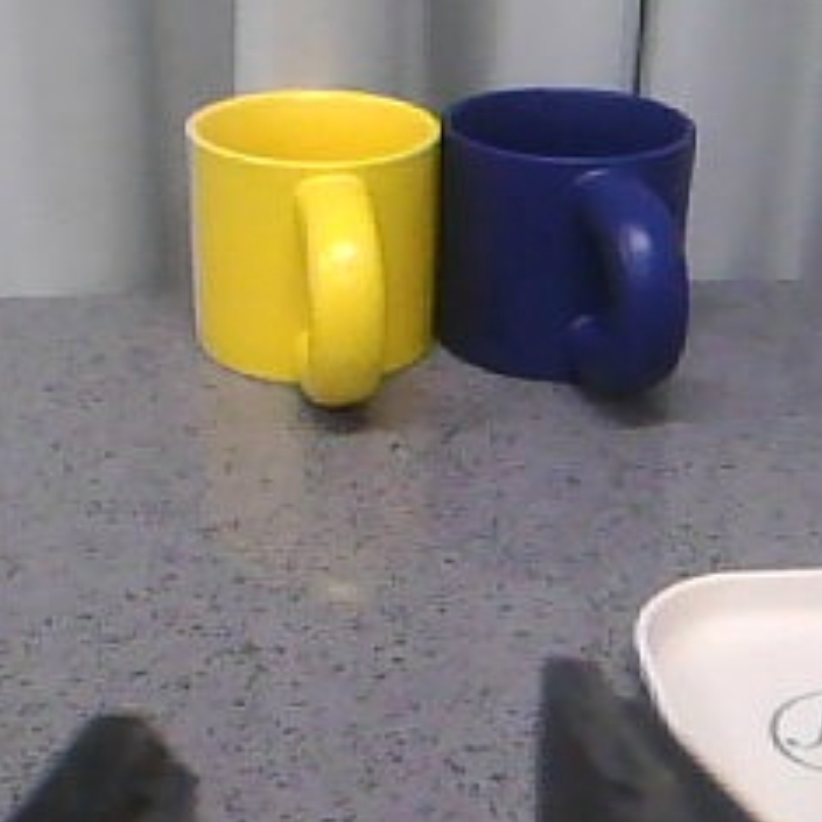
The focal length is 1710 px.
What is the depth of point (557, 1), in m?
0.627
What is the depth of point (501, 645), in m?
0.455
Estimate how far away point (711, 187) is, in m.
0.666
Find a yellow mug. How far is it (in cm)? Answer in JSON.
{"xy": [313, 180], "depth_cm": 56.4}
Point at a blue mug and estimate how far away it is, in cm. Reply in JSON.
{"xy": [561, 278], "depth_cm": 58.3}
